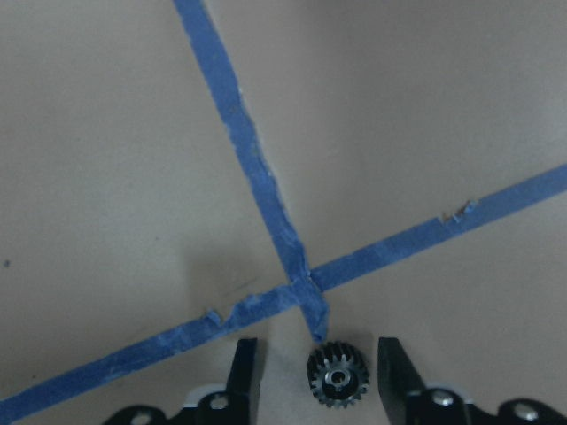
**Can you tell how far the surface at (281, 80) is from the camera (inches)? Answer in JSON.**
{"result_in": 5.5}

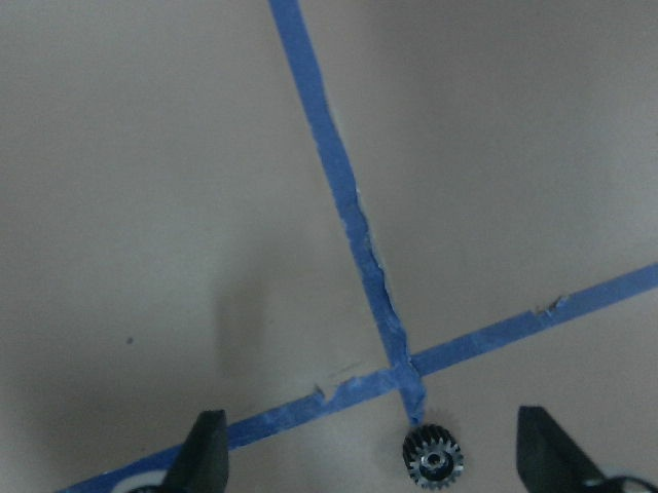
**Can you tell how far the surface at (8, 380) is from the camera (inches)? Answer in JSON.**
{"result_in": 6.9}

